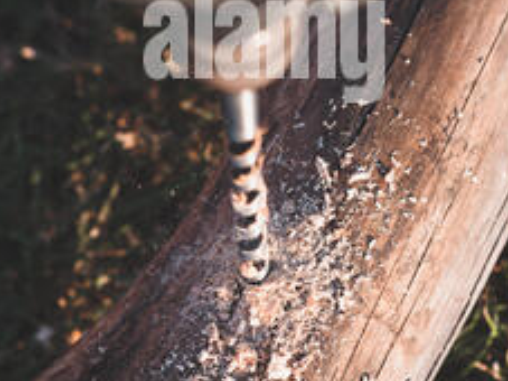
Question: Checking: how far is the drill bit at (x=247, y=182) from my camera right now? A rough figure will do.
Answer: 66 centimeters

